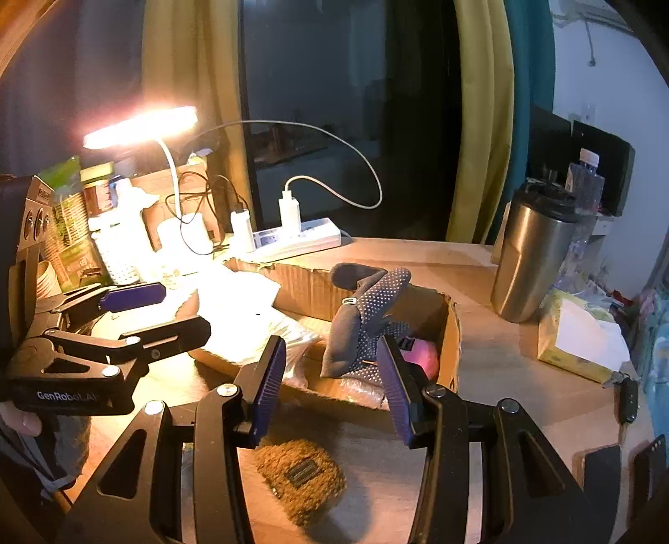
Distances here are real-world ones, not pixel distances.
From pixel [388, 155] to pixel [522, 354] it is 0.73 meters.
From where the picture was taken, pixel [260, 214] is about 0.64 meters away.
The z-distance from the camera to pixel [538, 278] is 0.22 meters.
